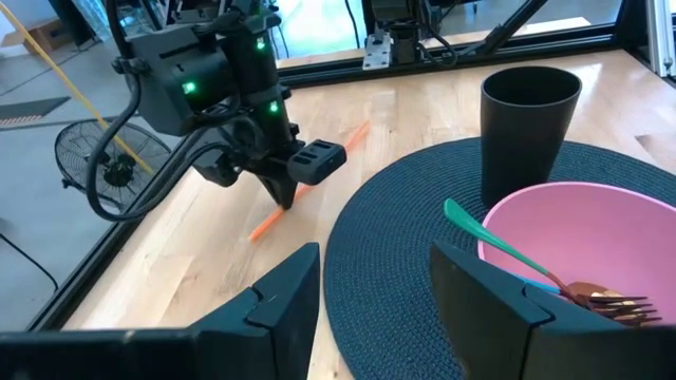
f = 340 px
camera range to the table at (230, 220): 43 centimeters
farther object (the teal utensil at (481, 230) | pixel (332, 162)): Pixel (332, 162)
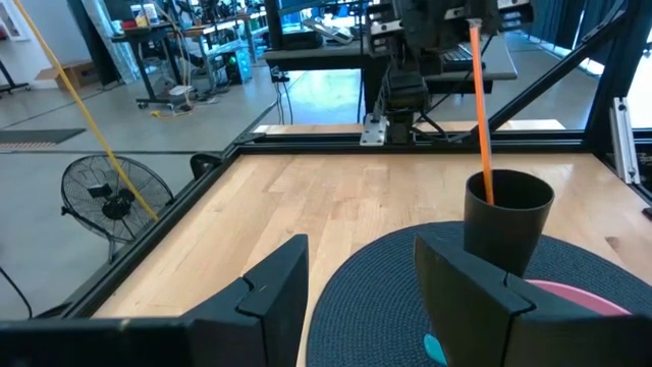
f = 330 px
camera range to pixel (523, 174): 34 centimeters
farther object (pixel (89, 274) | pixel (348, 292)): Pixel (89, 274)
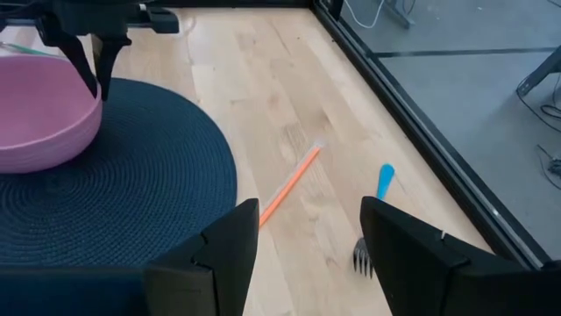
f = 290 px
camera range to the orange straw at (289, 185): 35 centimeters
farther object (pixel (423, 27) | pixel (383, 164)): Pixel (423, 27)
